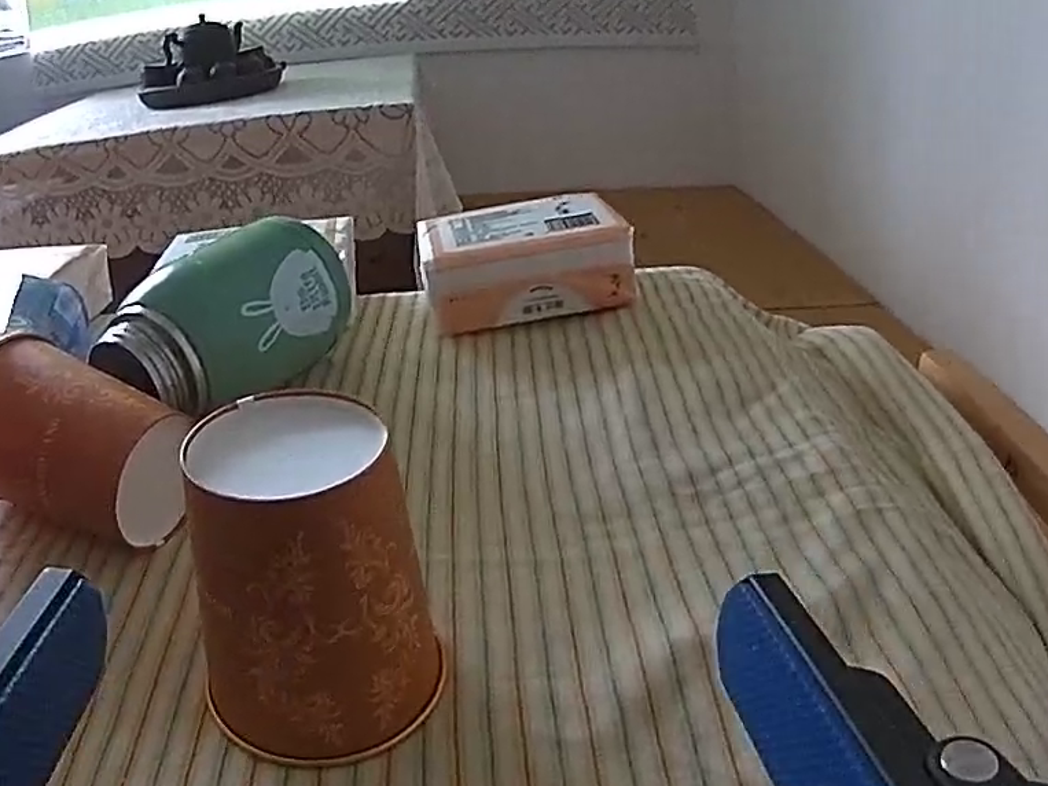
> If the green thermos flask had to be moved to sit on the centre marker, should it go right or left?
Right.
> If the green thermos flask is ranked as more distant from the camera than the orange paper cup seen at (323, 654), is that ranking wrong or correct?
Correct.
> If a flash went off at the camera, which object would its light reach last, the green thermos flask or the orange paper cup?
The green thermos flask.
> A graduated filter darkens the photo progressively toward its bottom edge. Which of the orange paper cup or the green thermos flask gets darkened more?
The orange paper cup.
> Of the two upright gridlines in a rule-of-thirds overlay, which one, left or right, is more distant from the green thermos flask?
Right.
